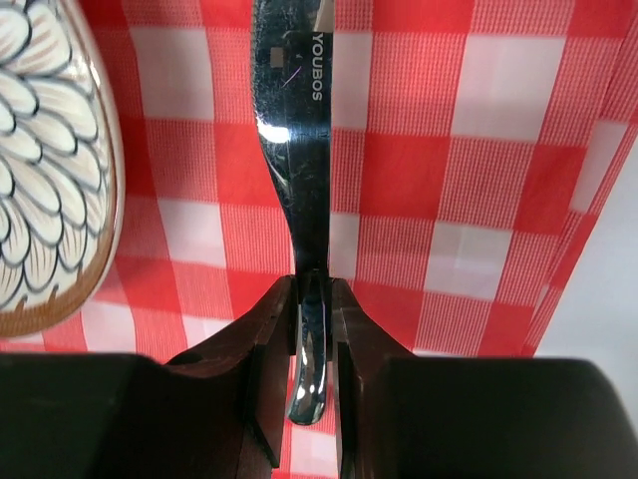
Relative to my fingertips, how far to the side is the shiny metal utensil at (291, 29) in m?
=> Left: 0.003 m
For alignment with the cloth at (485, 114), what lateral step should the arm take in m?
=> Right: 0.058 m
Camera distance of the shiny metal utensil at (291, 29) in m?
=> 0.098 m
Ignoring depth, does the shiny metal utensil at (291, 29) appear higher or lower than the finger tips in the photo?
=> Higher
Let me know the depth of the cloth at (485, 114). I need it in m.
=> 0.128 m
